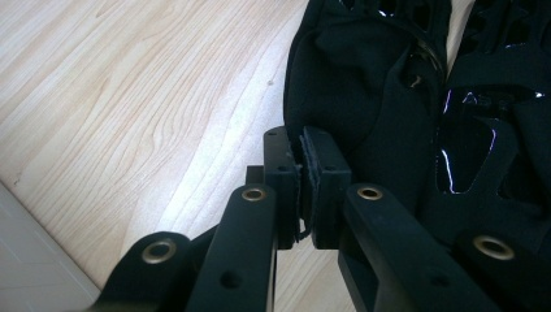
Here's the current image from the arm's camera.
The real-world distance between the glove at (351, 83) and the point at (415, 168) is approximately 2.3 in.
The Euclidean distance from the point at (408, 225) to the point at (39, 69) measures 12.4 in.
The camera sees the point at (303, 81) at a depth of 5.0 in.
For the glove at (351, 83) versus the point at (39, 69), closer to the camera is the glove at (351, 83).
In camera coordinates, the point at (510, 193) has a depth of 5.5 in.
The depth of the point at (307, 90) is 4.9 in.
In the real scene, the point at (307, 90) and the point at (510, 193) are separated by 4.6 in, point to point.
